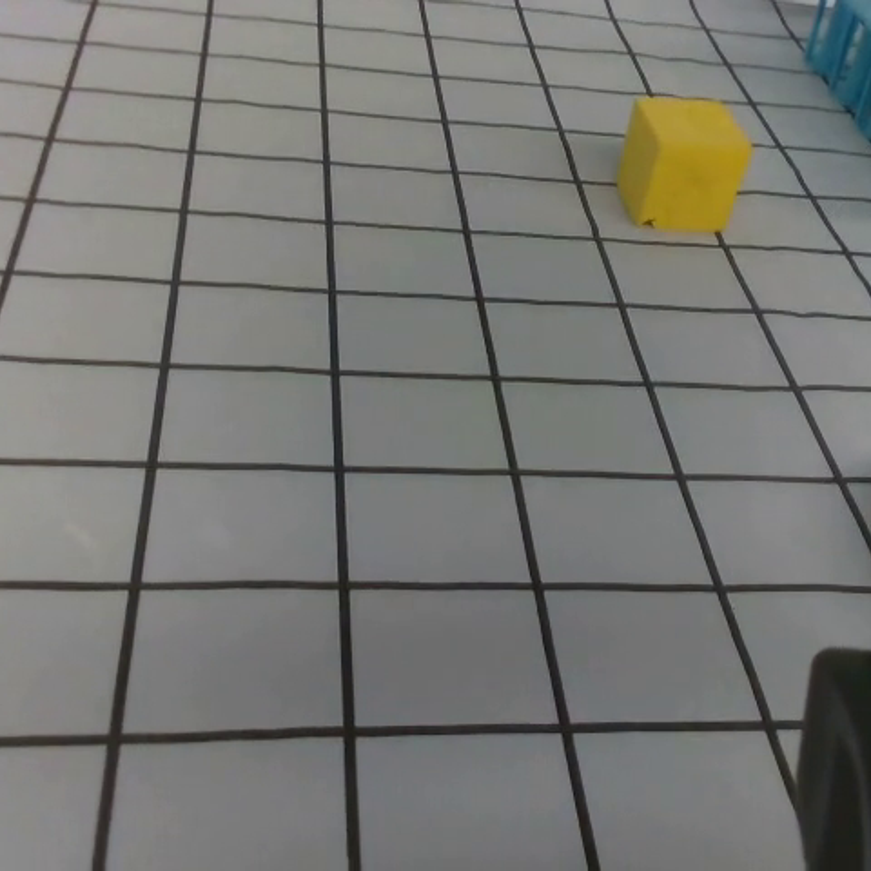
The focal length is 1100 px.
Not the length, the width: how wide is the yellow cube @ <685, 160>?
5.0 cm or so.
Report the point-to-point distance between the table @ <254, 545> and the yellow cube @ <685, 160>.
Just about 23.3 cm.
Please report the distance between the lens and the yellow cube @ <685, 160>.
About 42.1 cm from the camera.
